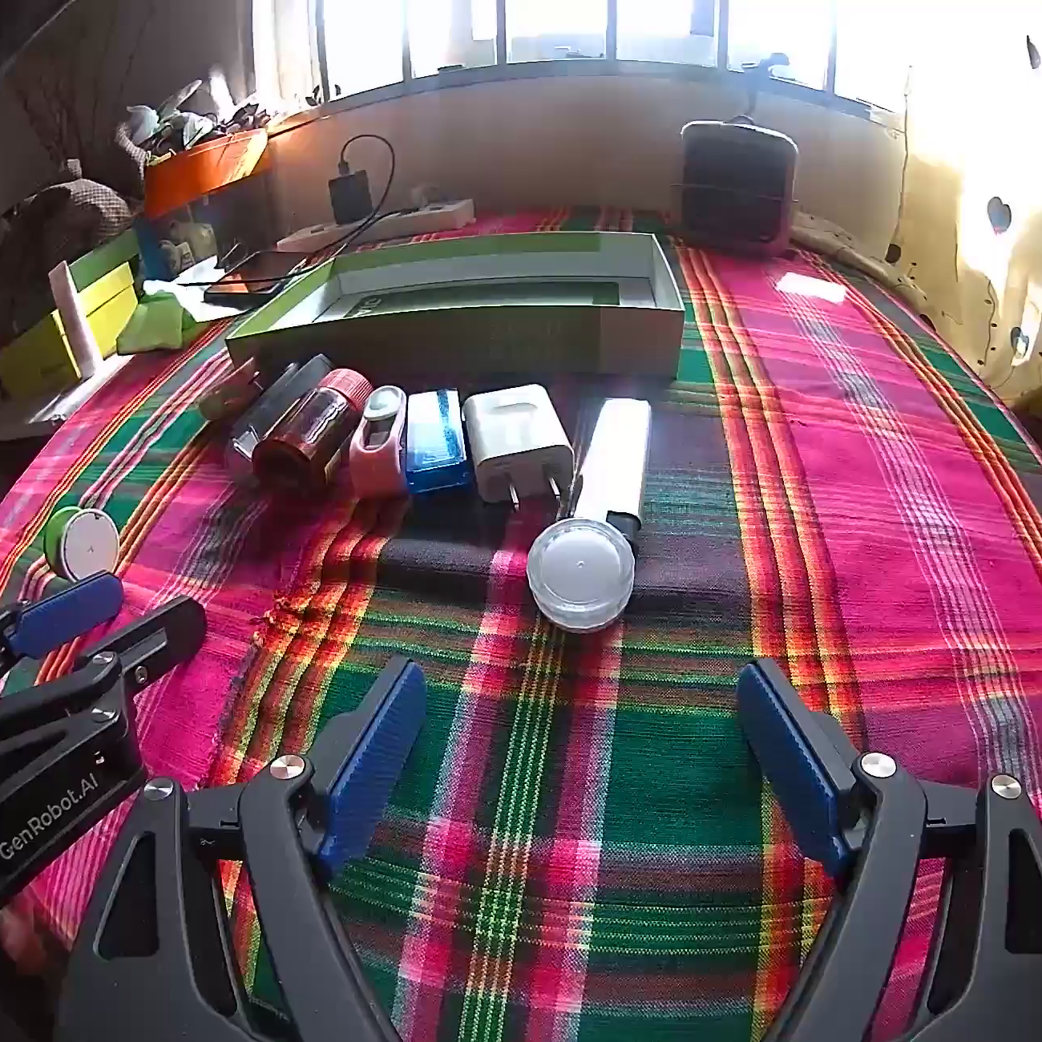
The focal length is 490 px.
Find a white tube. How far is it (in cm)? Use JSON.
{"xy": [611, 460], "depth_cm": 16.6}
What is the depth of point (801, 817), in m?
0.072
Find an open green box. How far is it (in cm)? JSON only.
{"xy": [453, 337], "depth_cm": 21.0}
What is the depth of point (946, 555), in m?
0.149
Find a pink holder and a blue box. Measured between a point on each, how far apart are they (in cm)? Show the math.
Pink holder: pixel (377, 445), depth ≈ 16.3 cm
Blue box: pixel (438, 448), depth ≈ 16.5 cm
Difference in the image plane ≈ 2.3 cm
Depth difference = 16.5 - 16.3 = 0.2 cm
Straight-line distance = sqrt(difference in the image plane^2 + depth difference^2) = sqrt(2.3^2 + 0.2^2) = 2.3 cm
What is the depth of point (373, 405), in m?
0.172
